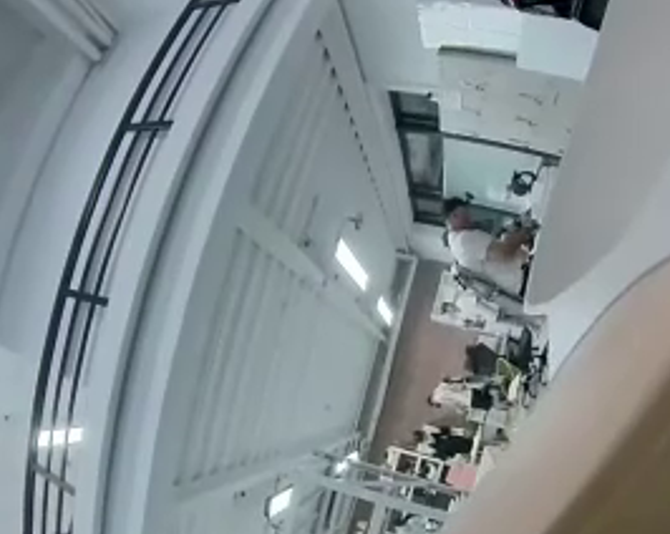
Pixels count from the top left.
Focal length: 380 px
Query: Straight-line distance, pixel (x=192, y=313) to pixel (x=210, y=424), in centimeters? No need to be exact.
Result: ~91 cm.
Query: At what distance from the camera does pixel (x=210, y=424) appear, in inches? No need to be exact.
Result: ~90 in.
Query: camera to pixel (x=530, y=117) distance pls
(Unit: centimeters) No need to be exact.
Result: ~244 cm.
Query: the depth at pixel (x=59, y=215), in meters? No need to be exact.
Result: ~2.51 m.
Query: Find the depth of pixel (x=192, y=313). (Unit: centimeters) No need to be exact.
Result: ~180 cm.
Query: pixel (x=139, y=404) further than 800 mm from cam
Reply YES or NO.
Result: YES.
